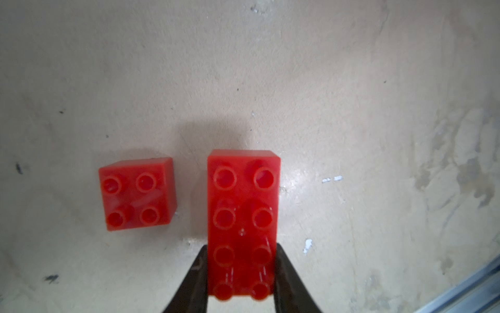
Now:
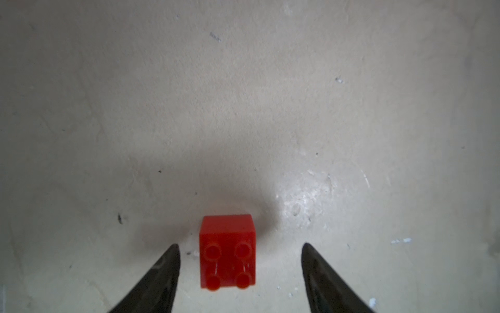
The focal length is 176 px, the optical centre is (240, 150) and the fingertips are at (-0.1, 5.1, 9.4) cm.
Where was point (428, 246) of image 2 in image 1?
[359, 183]
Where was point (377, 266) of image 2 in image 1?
[311, 206]
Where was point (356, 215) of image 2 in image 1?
[285, 154]
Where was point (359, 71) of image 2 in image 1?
out of view
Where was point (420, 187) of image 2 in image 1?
[347, 123]
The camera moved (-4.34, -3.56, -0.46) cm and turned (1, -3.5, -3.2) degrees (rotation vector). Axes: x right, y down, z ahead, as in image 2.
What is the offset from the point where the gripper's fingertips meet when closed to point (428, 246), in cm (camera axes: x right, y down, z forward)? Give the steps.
In image 1: (359, 183)
Lens distortion: small
With the camera's turn undone = (359, 183) rotated by (-1, 3.5, 3.2) degrees = (374, 195)
Parallax in x = 374 - 428 = -54 px
Pixels from centre = 374 - 240 = 134 px
Depth = (focal length * move right - pixels from centre * move ahead) / parallax = (176 * (-4.34) - 134 * (-0.46)) / (-54) = (-763.84 - (-61.64)) / (-54) = -702.2 / (-54) = 13.0 cm
Right of the camera ≈ 14.0 cm
Down from the camera ≈ 6.6 cm
From the fingertips = (right, down, depth) - fingertips = (14.0, 6.6, 13.0) - (-0.1, 5.1, 9.4) = (14.1, 1.5, 3.6) cm
Between the fingers? no
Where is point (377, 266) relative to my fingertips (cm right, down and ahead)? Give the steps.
In image 1: (311, 206)
Lens distortion: small
With the camera's turn undone = (311, 206) rotated by (-1, 3.5, 3.2) degrees = (321, 215)
Parallax in x = 321 - 377 = -56 px
Pixels from centre = 321 - 240 = 81 px
Depth = (focal length * move right - pixels from centre * move ahead) / parallax = (176 * (-4.34) - 81 * (-0.46)) / (-56) = (-763.84 - (-37.26)) / (-56) = -726.58 / (-56) = 13.0 cm
Right of the camera ≈ 10.3 cm
Down from the camera ≈ 8.0 cm
From the fingertips = (right, down, depth) - fingertips = (10.3, 8.0, 13.0) - (-0.1, 5.1, 9.4) = (10.4, 2.9, 3.6) cm
Between the fingers? no
